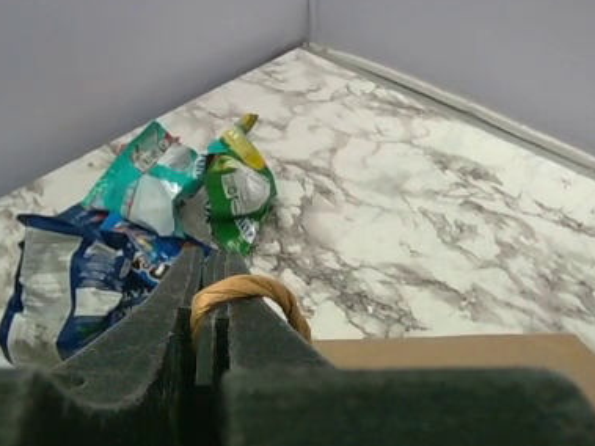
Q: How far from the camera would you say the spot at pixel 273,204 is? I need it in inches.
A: 28.4 in
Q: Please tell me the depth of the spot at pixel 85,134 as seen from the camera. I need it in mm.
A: 850 mm
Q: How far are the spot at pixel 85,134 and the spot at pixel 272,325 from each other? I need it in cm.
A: 82.3 cm
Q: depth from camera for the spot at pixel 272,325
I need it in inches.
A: 3.8 in
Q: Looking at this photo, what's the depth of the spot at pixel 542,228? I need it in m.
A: 0.659 m
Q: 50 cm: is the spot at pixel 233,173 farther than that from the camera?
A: yes
